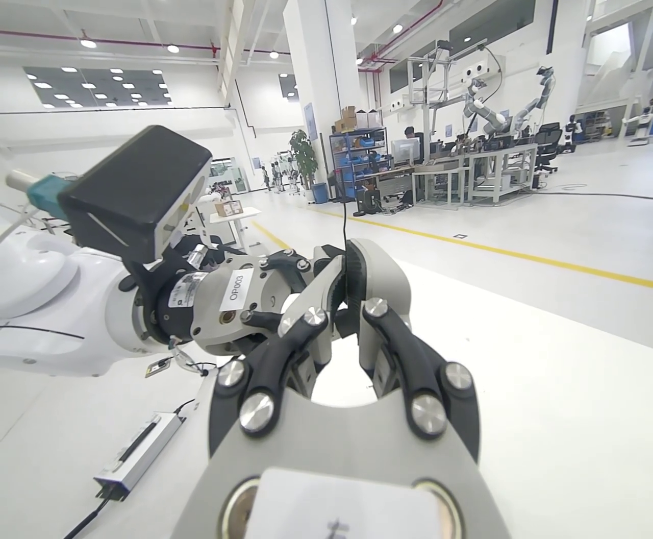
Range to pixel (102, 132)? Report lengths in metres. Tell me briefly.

The distance from the camera to pixel (102, 132) is 5.26 metres.

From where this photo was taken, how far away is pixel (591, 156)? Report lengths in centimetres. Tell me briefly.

In this image, the depth of pixel (591, 156) is roughly 475 centimetres.

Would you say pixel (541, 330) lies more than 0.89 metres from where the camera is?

nope

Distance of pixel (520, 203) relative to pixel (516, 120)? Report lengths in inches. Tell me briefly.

As the crow flies, pixel (516, 120) to pixel (520, 203) is 52 inches.

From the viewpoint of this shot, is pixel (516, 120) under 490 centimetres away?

yep

